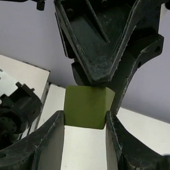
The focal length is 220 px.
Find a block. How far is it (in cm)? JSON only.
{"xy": [86, 106], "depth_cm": 14.7}
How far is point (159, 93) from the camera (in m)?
0.788
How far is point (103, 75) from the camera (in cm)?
14.3
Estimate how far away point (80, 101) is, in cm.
14.8
